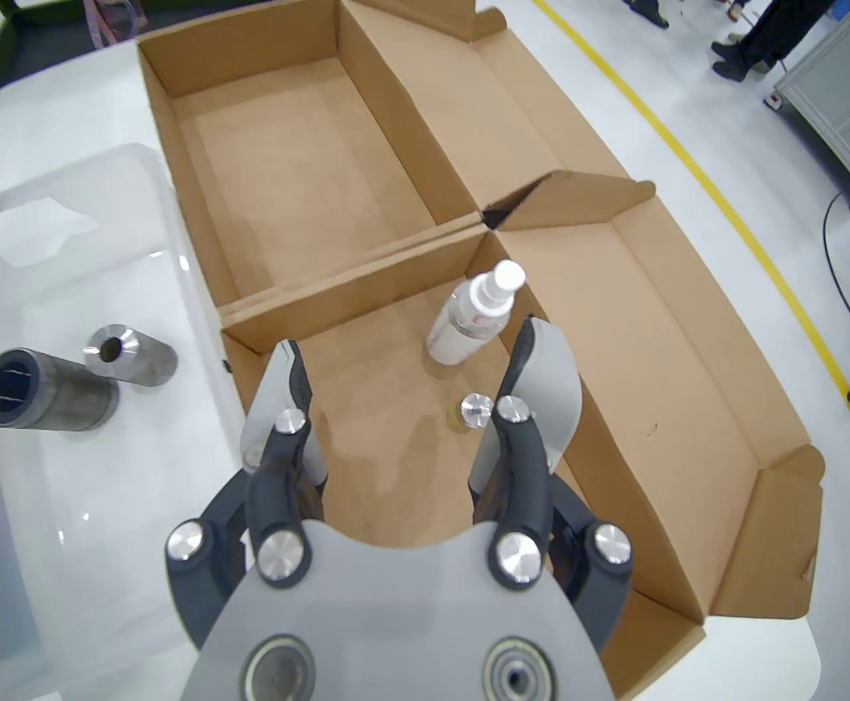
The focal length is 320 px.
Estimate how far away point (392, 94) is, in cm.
30.6
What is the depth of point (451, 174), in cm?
26.9
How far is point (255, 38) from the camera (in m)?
0.323
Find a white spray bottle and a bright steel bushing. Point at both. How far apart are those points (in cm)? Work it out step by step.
White spray bottle: at (475, 316), depth: about 18.3 cm
Bright steel bushing: at (128, 355), depth: about 21.3 cm
Gap in the image plane: about 23.5 cm
Depth gap = 21.3 - 18.3 = 3.0 cm
Distance = sqrt(gap in the image plane^2 + depth gap^2) = sqrt(23.5^2 + 3.0^2) = 23.7 cm
